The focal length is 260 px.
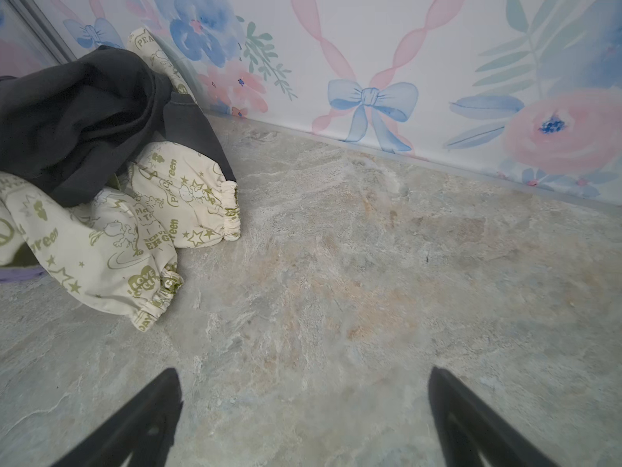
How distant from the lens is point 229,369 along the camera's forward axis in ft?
1.043

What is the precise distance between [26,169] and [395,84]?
0.518 metres

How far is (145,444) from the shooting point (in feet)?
0.242

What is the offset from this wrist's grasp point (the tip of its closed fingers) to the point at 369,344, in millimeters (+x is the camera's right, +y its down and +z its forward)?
(75, 79, 230)

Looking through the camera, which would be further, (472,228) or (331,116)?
(331,116)

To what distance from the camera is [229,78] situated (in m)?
0.486

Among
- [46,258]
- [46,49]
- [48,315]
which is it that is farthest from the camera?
[46,49]

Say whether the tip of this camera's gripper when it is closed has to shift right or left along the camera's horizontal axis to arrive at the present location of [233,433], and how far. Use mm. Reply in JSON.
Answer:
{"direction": "left", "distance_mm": 83}

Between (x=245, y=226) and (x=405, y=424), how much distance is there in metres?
0.317

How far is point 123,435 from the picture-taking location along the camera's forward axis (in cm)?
6.5

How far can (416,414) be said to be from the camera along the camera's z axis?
291 millimetres

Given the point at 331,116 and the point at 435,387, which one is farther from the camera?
the point at 331,116

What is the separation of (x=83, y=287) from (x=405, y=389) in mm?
400

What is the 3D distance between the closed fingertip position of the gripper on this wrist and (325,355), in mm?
245

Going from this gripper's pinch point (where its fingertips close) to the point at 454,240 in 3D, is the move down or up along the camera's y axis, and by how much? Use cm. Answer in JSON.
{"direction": "up", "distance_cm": 4.0}

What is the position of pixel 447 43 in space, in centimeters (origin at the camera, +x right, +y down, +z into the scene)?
(17.2, -22.5, 33.3)

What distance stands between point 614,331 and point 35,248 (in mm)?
701

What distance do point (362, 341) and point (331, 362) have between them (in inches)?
1.78

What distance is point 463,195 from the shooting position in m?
0.418

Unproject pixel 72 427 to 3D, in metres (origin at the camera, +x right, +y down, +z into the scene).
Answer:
(-0.278, 0.212, 0.296)

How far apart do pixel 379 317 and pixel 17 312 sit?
0.507 meters

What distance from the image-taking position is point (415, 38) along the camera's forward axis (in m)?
0.341

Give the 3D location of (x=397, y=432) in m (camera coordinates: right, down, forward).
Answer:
(0.093, 0.201, 0.284)

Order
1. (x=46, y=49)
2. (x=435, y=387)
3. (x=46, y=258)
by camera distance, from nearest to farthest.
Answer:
1. (x=435, y=387)
2. (x=46, y=258)
3. (x=46, y=49)

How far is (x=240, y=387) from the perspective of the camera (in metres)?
0.309

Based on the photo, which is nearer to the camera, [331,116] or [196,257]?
[196,257]

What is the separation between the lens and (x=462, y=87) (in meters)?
0.366
